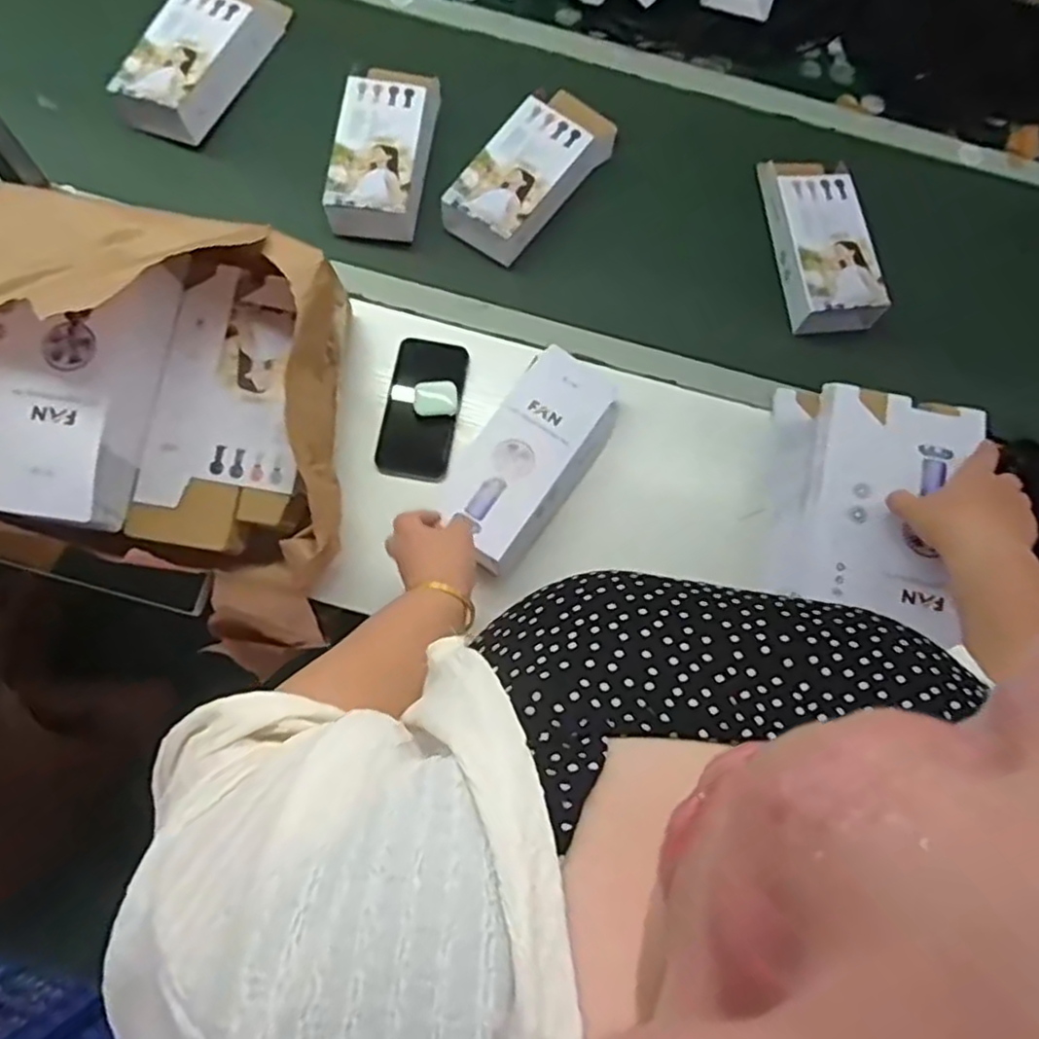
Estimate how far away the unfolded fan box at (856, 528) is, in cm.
70.4
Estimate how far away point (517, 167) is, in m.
0.833
